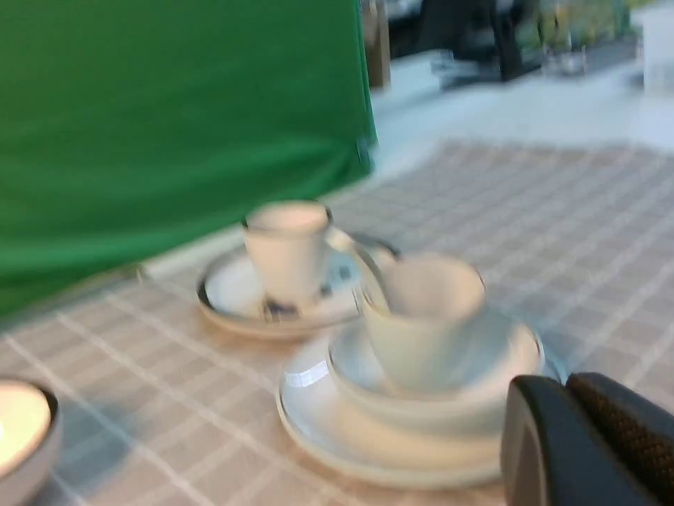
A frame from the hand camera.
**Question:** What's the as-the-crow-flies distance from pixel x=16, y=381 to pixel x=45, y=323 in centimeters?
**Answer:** 18.7 centimetres

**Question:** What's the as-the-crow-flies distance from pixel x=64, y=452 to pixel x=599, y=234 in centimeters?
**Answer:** 51.8 centimetres

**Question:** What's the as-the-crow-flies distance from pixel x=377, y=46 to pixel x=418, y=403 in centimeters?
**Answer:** 131.7 centimetres

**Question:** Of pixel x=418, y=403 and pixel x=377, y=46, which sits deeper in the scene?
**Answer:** pixel x=377, y=46

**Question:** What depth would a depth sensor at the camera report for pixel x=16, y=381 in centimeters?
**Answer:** 38.2 centimetres

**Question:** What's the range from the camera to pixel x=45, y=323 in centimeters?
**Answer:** 55.7 centimetres

